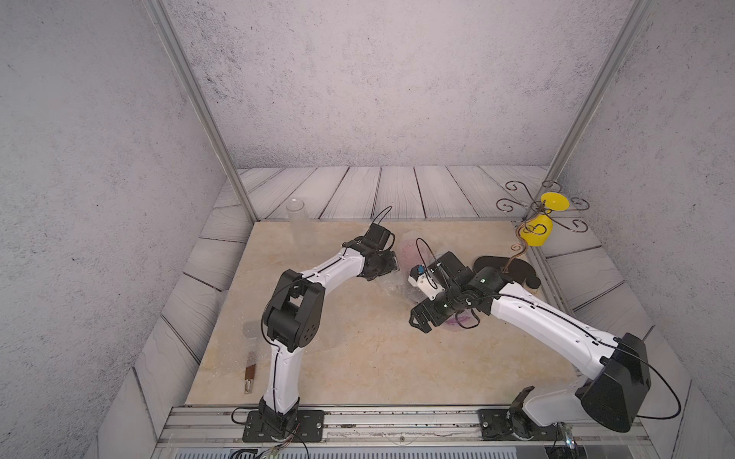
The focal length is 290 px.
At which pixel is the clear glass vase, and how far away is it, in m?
(298, 218), 1.024 m
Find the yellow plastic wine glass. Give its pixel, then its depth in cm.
(535, 233), 74.7 cm
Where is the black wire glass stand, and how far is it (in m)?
(537, 216), 0.842 m
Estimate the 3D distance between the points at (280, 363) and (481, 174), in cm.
94.5
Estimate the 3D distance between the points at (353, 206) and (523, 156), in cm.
67.2
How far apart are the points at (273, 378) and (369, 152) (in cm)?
77.1
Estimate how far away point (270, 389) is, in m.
0.62
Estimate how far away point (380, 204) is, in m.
1.22
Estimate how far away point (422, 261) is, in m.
0.70
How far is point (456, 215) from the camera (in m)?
1.27
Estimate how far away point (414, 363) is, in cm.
85.5
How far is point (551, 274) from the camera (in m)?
1.11
